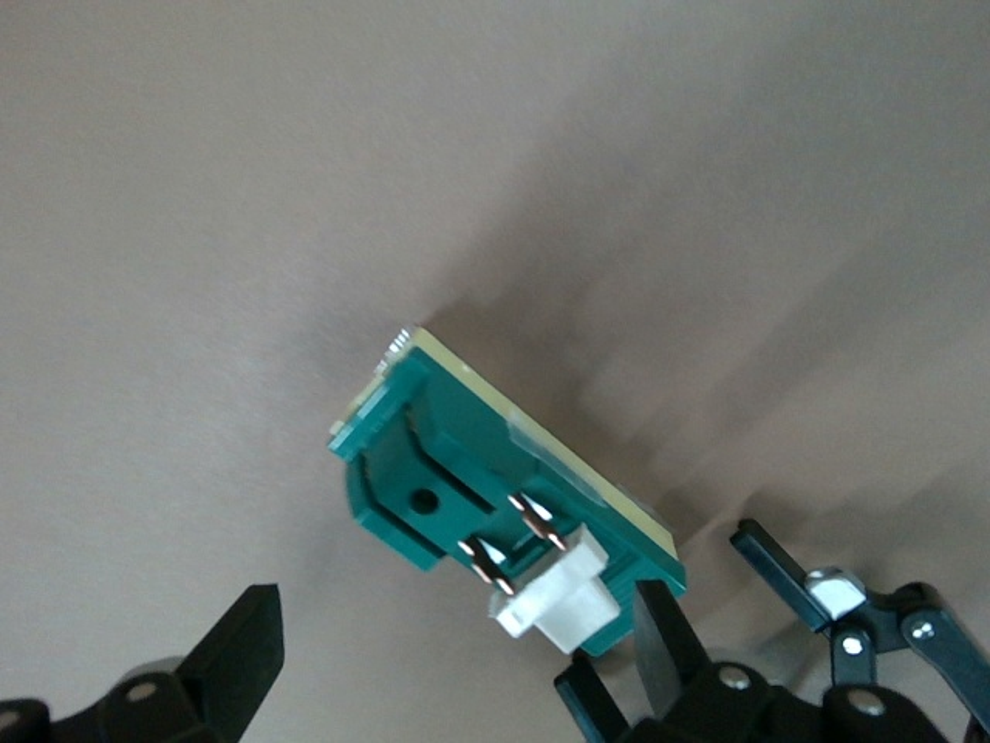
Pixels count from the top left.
**Question:** According to the camera on the gripper, do we move up or down to point at the switch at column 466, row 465? Return JSON.
**Answer:** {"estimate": "up"}

**Question:** Tell me the distance from the viewpoint to the switch. [inches] Roughly is fine. Return JSON.
**Answer:** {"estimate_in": 6}

